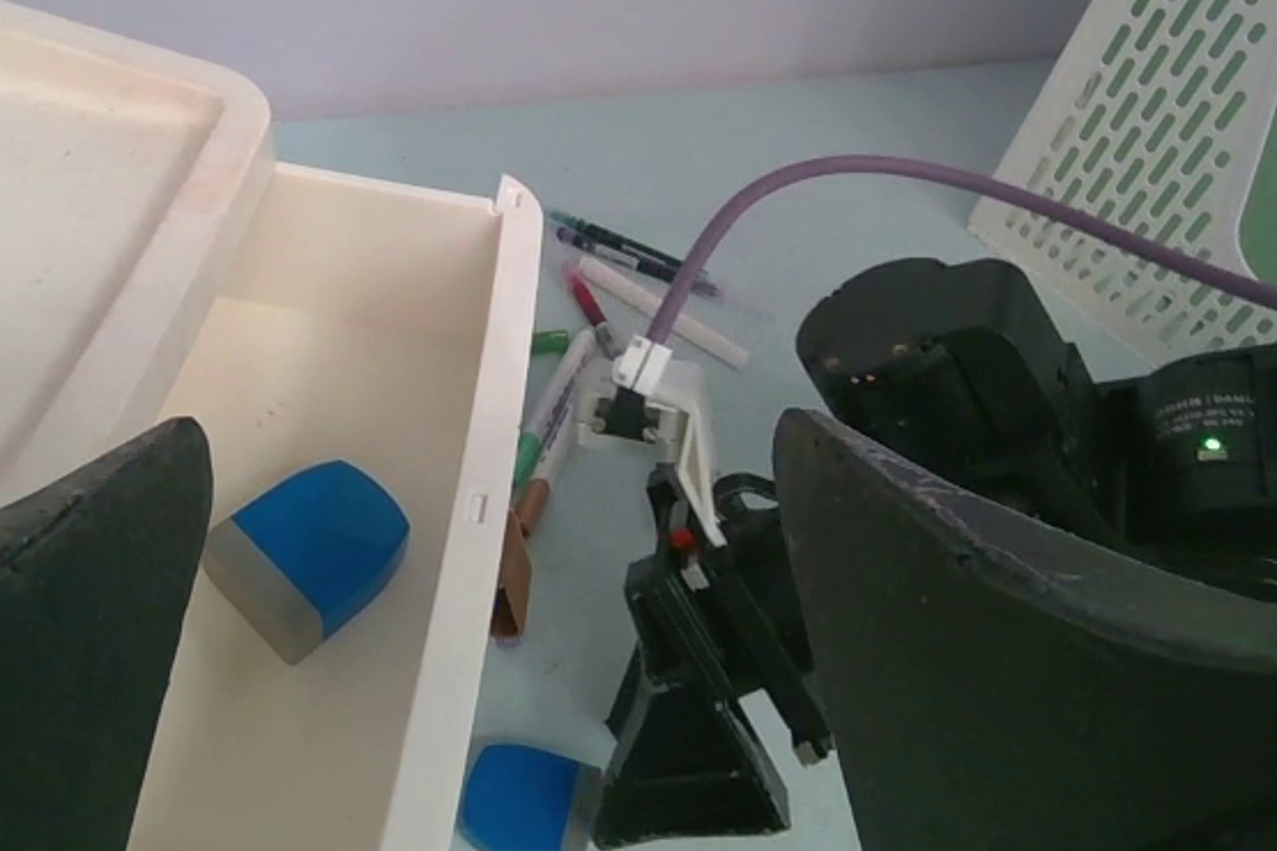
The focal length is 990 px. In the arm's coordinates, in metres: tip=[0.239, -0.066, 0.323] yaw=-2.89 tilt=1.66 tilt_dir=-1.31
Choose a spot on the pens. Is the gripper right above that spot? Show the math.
Pens: pixel (562, 401)
Going straight down, the gripper lands at: (453, 698)
Offset right in the image ~ 0.063 m
Offset up in the image ~ 0.262 m
Image right, in the arm's axes = (cos(yaw), sin(yaw)) = (cos(-2.89), sin(-2.89)) = (-0.969, -0.249)
Image up, in the arm's axes = (-sin(yaw), cos(yaw)) = (0.249, -0.969)
Move = offset right * image right + offset up * image up = 0.063 * (-0.969, -0.249) + 0.262 * (0.249, -0.969) = (0.004, -0.270) m
New position = tip + move = (0.239, -0.066) + (0.004, -0.270) = (0.243, -0.336) m
Length of the move = sqrt(0.004**2 + (-0.270)**2) = 0.270 m
Lined up (within 0.02 m)? 0.270 >= 0.02, so no
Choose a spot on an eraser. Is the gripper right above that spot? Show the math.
Eraser: pixel (307, 550)
Going straight down, the gripper lands at: (453, 698)
Offset right in the image ~ -0.043 m
Offset up in the image ~ 0.059 m
Image right, in the arm's axes = (cos(yaw), sin(yaw)) = (cos(-2.89), sin(-2.89)) = (-0.969, -0.249)
Image up, in the arm's axes = (-sin(yaw), cos(yaw)) = (0.249, -0.969)
Move = offset right * image right + offset up * image up = -0.043 * (-0.969, -0.249) + 0.059 * (0.249, -0.969) = (0.056, -0.046) m
New position = tip + move = (0.239, -0.066) + (0.056, -0.046) = (0.295, -0.112) m
Length of the move = sqrt(0.056**2 + (-0.046)**2) = 0.072 m
Lined up (within 0.02 m)? 0.072 >= 0.02, so no
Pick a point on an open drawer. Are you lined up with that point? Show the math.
Open drawer: pixel (297, 366)
Going straight down, the gripper lands at: (453, 698)
Offset right in the image ~ -0.058 m
Offset up in the image ~ 0.144 m
Image right, in the arm's axes = (cos(yaw), sin(yaw)) = (cos(-2.89), sin(-2.89)) = (-0.969, -0.249)
Image up, in the arm's axes = (-sin(yaw), cos(yaw)) = (0.249, -0.969)
Move = offset right * image right + offset up * image up = -0.058 * (-0.969, -0.249) + 0.144 * (0.249, -0.969) = (0.092, -0.125) m
New position = tip + move = (0.239, -0.066) + (0.092, -0.125) = (0.331, -0.191) m
Length of the move = sqrt(0.092**2 + (-0.125)**2) = 0.155 m
Lined up (within 0.02 m)? 0.155 >= 0.02, so no
